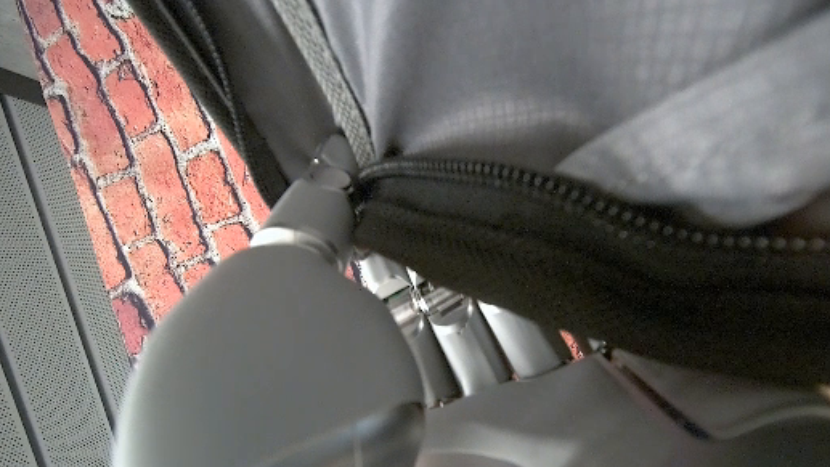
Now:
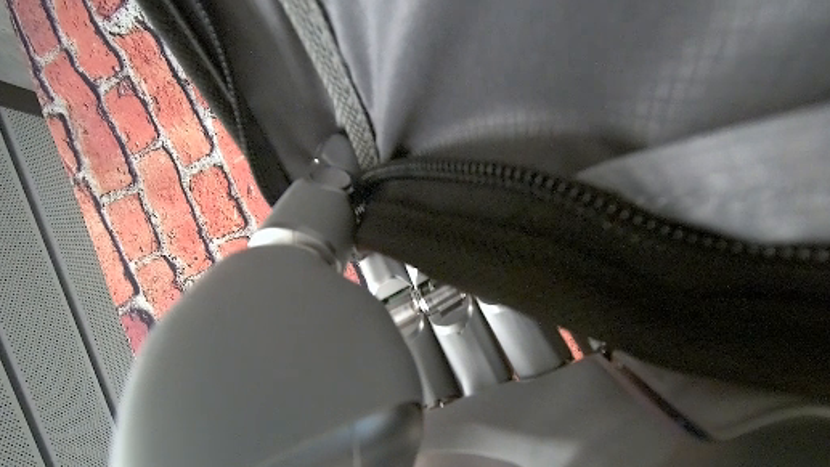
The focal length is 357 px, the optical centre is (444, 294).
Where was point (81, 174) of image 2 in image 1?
[78, 156]
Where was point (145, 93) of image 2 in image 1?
[145, 77]
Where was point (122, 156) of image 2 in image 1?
[120, 139]
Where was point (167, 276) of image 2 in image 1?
[160, 261]
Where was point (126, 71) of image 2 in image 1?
[126, 54]
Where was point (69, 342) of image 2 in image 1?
[65, 331]
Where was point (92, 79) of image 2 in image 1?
[93, 62]
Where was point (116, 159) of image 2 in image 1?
[114, 142]
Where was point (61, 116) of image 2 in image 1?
[62, 98]
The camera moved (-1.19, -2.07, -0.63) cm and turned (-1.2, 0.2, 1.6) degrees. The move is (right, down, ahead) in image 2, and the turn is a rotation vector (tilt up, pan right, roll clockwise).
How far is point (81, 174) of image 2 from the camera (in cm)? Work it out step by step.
Match in image 1: (78, 156)
Lens distortion: small, but non-square pixels can throw off triangulation
Depth by eye ≈ 54.2 cm
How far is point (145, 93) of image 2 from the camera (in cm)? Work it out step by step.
Match in image 1: (145, 77)
Lens distortion: small, but non-square pixels can throw off triangulation
Depth by eye ≈ 51.2 cm
